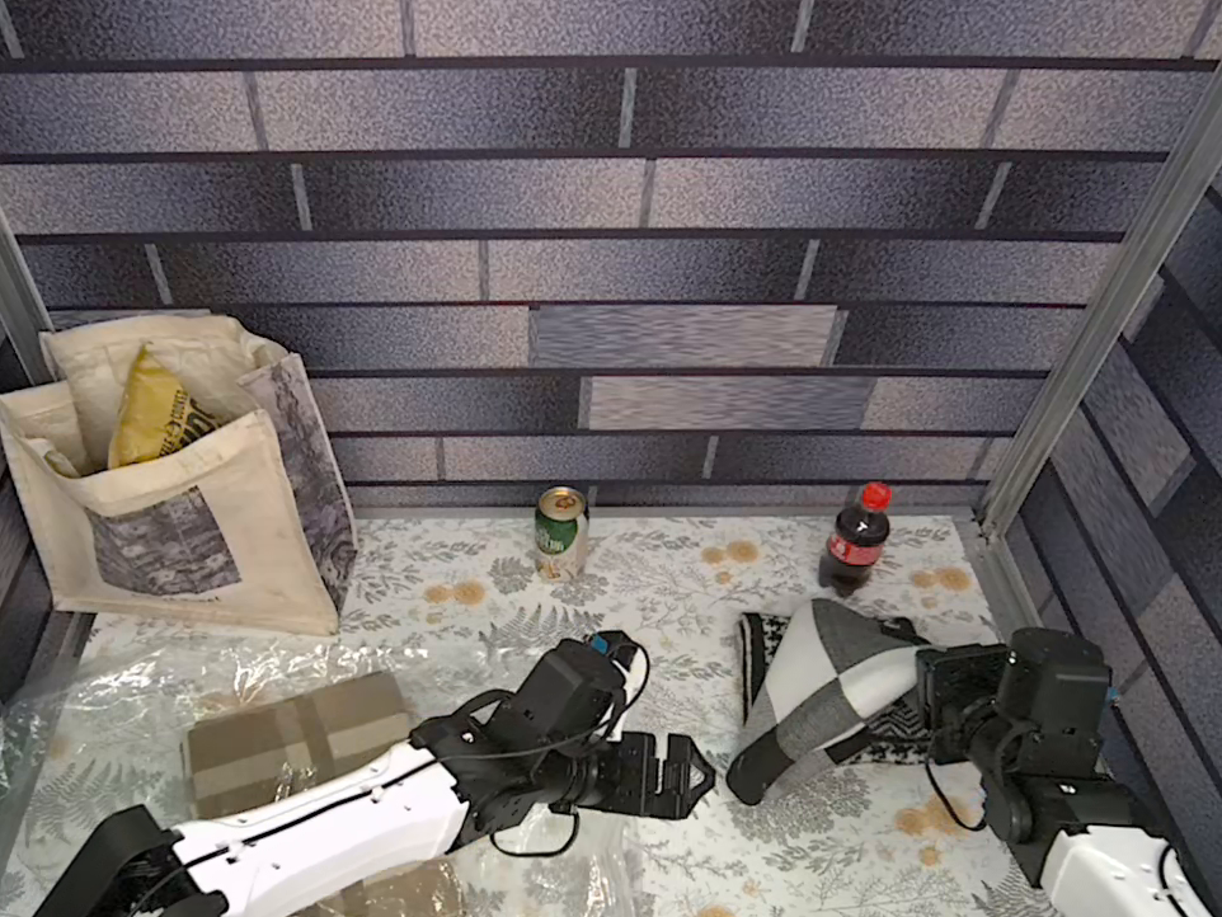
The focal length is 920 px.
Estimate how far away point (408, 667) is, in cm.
107.2
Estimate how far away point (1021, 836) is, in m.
0.608
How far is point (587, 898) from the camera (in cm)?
87.4
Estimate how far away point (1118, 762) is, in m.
1.034
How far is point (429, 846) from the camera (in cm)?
58.0
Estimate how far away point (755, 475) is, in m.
1.242
